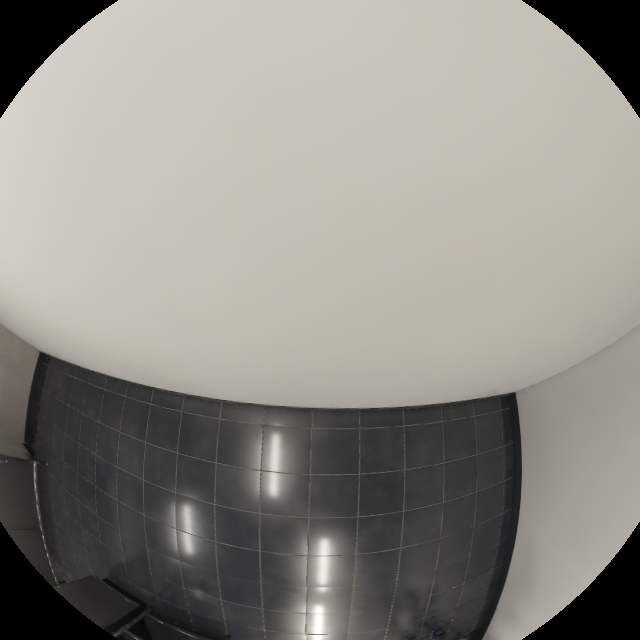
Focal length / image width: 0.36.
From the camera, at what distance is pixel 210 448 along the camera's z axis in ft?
3.929

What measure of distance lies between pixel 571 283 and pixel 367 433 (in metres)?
1.350

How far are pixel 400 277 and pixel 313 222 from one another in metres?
0.118

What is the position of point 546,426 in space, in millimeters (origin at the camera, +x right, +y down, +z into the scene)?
(1594, 750, 900)

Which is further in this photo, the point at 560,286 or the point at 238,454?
the point at 238,454

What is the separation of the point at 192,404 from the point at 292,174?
161.9 cm

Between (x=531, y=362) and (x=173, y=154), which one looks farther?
(x=531, y=362)

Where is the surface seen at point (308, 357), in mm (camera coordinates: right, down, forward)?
(-24, 80, 479)

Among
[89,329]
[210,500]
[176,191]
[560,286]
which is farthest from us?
[210,500]

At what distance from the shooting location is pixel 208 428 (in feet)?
4.139

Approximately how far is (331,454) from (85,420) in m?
2.178

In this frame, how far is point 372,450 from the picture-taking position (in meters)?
1.245

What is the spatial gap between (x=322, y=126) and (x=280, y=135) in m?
0.028

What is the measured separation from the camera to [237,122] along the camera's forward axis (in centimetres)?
10.1

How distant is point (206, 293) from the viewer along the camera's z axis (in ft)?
0.905

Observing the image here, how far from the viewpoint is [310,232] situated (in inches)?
7.52

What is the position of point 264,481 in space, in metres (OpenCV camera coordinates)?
(-0.341, 0.991, 1.126)

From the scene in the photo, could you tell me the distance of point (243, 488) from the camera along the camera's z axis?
1.090 m

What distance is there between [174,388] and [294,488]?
944 mm

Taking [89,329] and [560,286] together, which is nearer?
[560,286]

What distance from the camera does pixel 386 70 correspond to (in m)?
0.069

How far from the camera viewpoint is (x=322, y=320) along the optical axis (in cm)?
33.3

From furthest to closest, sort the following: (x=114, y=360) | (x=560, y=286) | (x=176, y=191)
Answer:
(x=114, y=360), (x=560, y=286), (x=176, y=191)
